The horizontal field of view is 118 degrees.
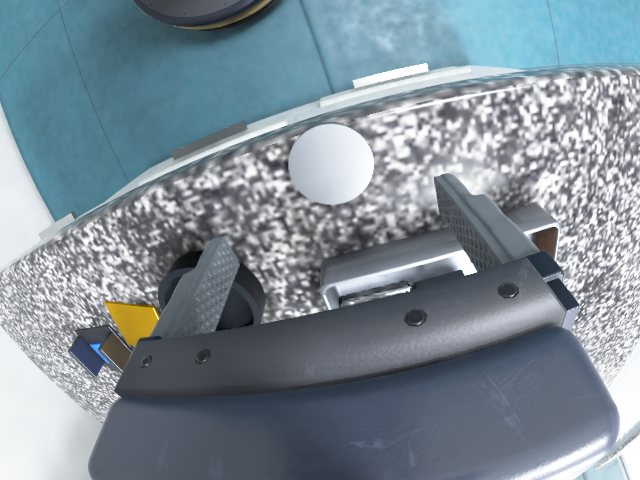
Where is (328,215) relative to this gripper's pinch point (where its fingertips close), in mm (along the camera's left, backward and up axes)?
(-3, -128, 14)

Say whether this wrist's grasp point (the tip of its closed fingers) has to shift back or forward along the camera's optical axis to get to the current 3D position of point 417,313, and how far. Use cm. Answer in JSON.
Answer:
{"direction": "back", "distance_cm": 9.6}

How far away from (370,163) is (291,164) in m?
0.065

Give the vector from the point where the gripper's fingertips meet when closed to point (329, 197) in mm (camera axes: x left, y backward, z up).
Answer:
(-3, -107, 28)

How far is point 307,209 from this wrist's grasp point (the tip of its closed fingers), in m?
0.127

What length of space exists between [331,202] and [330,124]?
68mm

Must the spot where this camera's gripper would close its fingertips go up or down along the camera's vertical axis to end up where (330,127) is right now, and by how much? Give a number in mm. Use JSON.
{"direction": "up", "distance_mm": 79}

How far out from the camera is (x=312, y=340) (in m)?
0.063

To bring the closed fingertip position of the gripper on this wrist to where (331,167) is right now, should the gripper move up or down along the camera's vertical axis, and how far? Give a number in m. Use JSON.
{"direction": "up", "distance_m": 0.051}

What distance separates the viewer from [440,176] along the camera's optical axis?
138mm

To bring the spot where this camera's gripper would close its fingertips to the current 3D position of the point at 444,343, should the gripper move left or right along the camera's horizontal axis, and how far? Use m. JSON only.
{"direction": "right", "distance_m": 0.018}

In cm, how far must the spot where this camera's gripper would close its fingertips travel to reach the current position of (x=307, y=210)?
12.8

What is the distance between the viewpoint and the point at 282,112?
3.485 feet

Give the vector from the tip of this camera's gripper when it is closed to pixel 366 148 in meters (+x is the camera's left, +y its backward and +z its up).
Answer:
(-0.033, -0.084, 0.065)

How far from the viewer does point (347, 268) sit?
0.913 feet

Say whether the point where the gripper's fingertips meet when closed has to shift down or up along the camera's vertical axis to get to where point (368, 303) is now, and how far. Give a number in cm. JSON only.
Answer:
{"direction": "down", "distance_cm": 2.3}

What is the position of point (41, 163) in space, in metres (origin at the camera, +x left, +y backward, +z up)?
(1.518, -1.171, 0.417)

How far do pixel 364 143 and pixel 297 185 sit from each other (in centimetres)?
6.6

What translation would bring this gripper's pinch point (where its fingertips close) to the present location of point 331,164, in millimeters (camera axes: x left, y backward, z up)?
(-5, -92, 53)

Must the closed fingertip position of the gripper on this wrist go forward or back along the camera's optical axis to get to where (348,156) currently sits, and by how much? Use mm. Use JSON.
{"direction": "forward", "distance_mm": 88}
